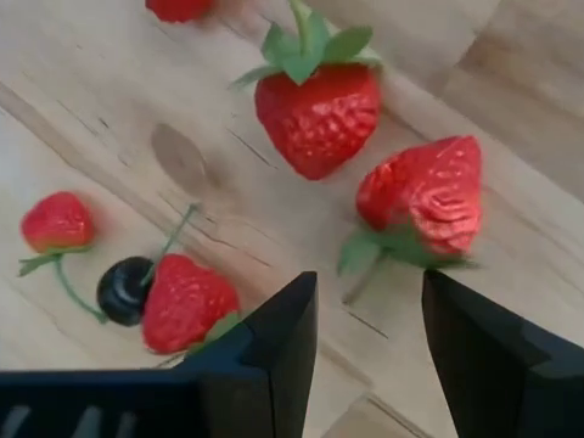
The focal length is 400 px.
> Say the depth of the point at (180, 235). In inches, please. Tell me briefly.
Estimated at 6.0 inches.
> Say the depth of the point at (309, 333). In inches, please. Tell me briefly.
Estimated at 3.5 inches.
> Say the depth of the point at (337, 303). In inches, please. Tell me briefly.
Estimated at 5.3 inches.
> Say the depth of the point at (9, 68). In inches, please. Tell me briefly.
Estimated at 6.5 inches.
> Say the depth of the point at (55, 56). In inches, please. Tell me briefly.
Estimated at 6.0 inches.
